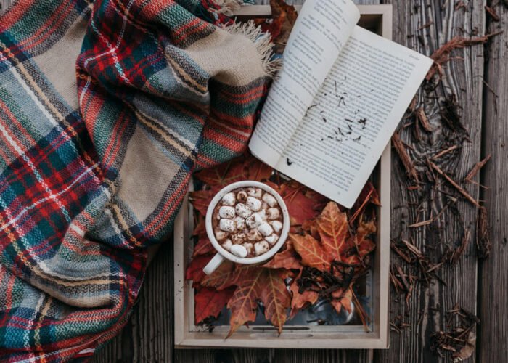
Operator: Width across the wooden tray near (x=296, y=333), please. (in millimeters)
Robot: 258 millimeters.
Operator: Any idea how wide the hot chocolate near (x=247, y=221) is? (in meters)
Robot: 0.08 meters.
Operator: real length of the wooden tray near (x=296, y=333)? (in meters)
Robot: 0.42 meters.
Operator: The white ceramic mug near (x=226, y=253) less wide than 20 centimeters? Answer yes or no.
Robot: Yes.
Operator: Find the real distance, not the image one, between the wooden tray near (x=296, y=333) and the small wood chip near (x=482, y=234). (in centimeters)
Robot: 26 centimeters.
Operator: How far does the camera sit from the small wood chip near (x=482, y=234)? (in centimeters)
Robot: 76 centimeters.
